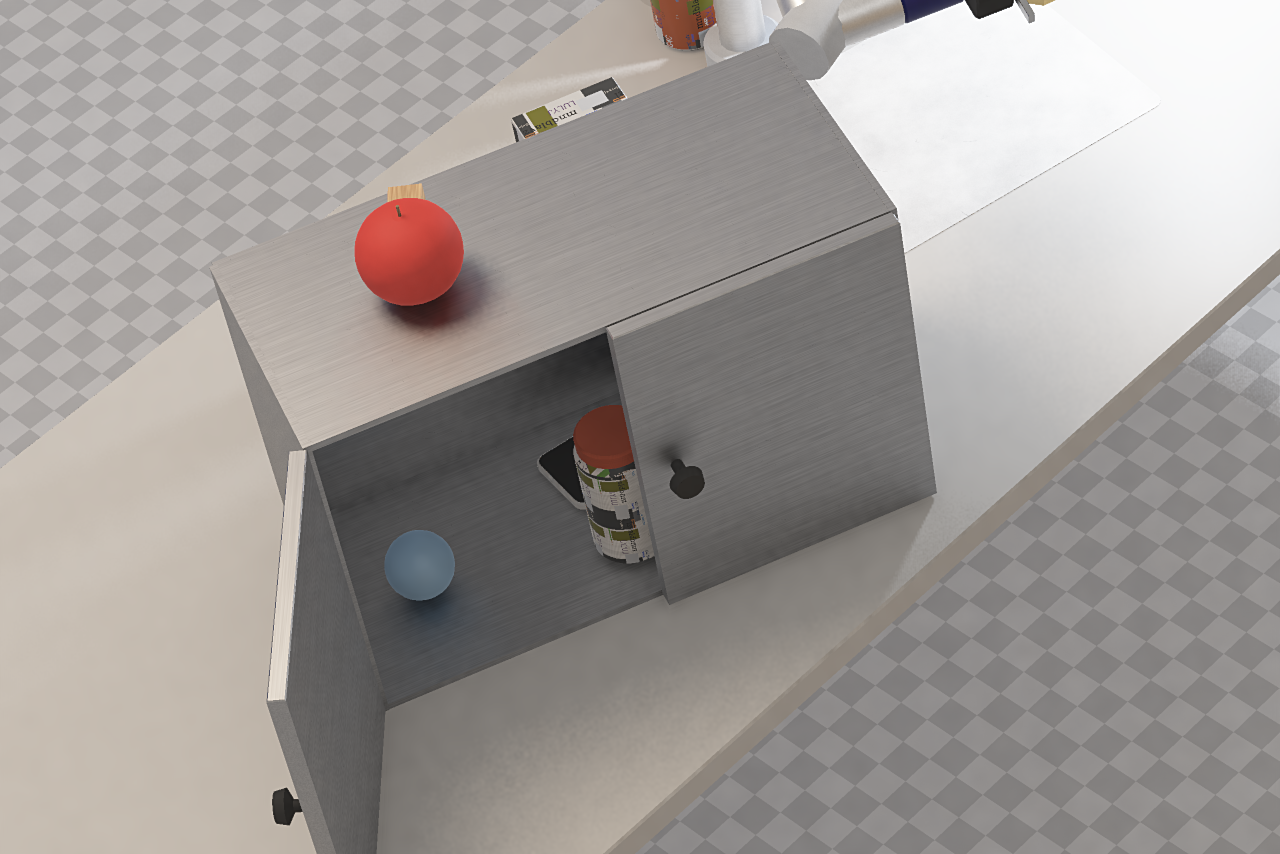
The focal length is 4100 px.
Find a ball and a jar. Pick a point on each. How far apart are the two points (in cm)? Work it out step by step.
Ball: pixel (419, 565), depth ≈ 326.5 cm
Jar: pixel (611, 486), depth ≈ 322.5 cm
Gap in the image plane ≈ 16.6 cm
Depth gap = 326.5 - 322.5 = 4.0 cm
Total distance = √(gap in the image plane² + depth gap²) = √(16.6² + 4.0²) = 17.1 cm
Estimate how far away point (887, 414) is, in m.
3.223
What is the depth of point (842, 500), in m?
3.269
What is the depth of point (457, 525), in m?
3.356
